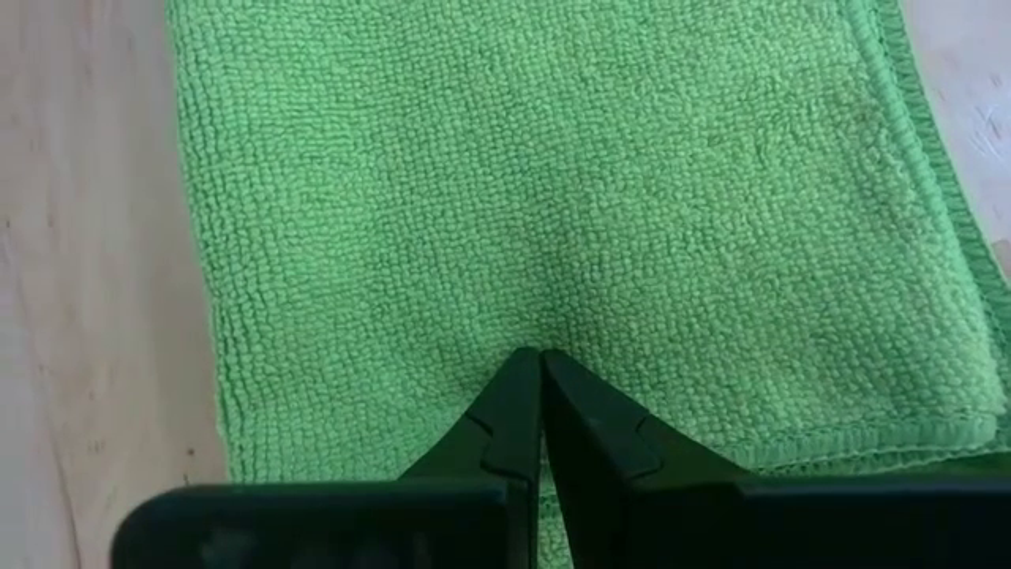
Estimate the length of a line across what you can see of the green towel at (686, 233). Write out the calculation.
Real size ≈ 16.6 cm
Edges: (198, 241), (977, 229)
Size in pixels = √((977 - 198)² + (241 - 229)²) = 779 px
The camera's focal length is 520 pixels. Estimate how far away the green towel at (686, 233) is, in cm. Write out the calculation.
Depth = focal length × real size / size in pixels = 520 × 16.6 / 779 = 11.1 cm
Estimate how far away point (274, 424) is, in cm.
10.7
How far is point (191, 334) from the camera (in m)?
0.120
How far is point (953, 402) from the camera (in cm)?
10.0
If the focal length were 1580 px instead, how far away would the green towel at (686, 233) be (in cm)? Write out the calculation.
Depth = focal length × real size / size in pixels = 1580 × 16.6 / 779 = 33.7 cm
